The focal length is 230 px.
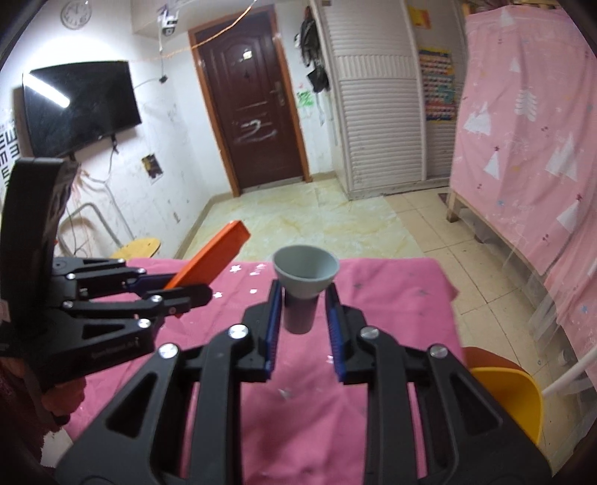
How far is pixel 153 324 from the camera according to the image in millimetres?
103

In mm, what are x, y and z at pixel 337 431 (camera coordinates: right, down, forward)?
(28, 158, 134)

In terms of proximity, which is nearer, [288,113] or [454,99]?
[454,99]

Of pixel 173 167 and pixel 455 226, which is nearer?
pixel 455 226

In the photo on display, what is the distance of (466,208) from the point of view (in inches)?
52.67

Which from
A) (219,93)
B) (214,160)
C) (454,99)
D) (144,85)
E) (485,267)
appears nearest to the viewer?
(485,267)

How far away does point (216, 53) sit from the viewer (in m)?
1.685

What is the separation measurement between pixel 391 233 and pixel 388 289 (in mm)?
1372

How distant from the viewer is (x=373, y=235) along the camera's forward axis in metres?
1.536

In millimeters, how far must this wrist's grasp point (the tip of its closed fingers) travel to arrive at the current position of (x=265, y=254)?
1493

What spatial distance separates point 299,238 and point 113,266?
154.5 centimetres

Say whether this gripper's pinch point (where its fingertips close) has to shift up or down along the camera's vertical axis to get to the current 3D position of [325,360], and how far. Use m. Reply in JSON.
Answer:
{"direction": "down", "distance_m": 0.082}

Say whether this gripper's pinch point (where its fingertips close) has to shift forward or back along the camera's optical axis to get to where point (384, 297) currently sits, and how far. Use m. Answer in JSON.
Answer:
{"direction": "forward", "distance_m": 0.108}

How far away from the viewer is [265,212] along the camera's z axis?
2.128 m

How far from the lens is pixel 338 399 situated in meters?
0.158

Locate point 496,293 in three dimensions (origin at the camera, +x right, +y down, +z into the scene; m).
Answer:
(1.062, 0.320, 0.894)

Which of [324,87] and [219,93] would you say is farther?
[219,93]

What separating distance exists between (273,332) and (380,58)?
6.397 ft

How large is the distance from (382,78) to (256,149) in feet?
4.851

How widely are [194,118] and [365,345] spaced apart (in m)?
2.611

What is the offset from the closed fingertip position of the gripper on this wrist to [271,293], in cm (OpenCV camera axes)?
(-1.5, -1.0, -2.6)

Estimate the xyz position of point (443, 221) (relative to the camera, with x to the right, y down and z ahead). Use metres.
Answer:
(1.063, -0.103, 1.494)

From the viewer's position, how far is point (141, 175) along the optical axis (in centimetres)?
134.8

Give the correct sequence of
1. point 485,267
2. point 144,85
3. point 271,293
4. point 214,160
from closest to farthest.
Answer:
point 271,293 < point 485,267 < point 144,85 < point 214,160

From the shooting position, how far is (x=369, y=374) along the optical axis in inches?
2.55

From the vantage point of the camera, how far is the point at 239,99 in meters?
2.015

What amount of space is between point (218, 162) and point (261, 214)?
0.872 meters
